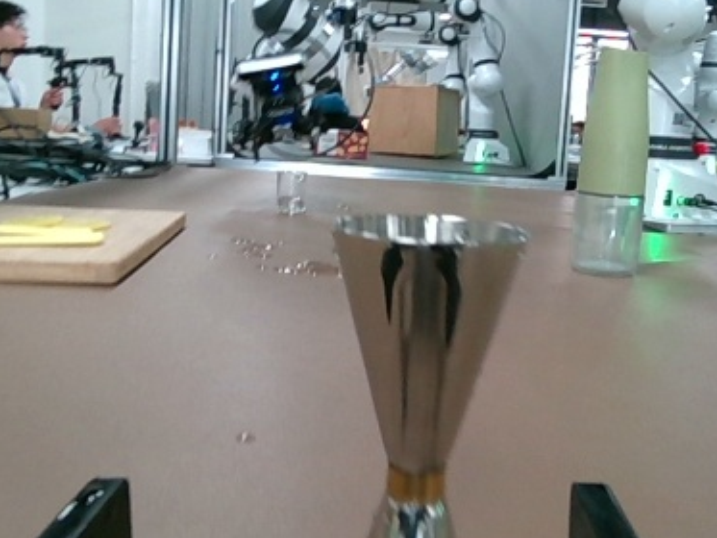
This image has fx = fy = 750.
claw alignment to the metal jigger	1.6 centimeters to the right, 4.9 centimeters up
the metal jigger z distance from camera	15.8 centimeters
